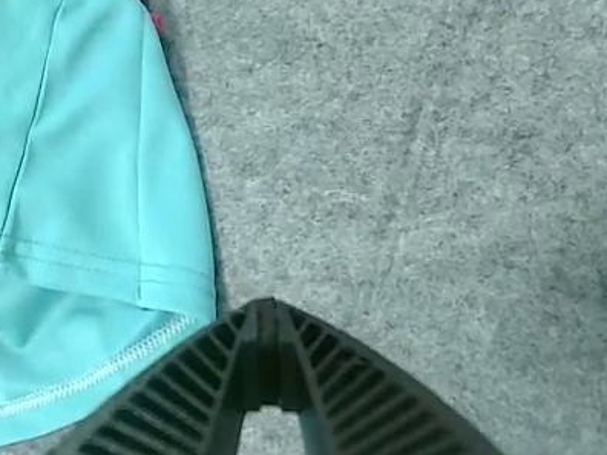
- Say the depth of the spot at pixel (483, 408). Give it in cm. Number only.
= 24.7
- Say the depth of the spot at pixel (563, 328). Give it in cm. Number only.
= 24.6
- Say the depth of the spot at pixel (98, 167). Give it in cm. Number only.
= 30.1
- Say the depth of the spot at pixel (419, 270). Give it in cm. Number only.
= 26.5
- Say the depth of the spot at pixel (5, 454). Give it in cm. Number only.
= 29.7
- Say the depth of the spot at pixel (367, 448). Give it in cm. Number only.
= 9.1
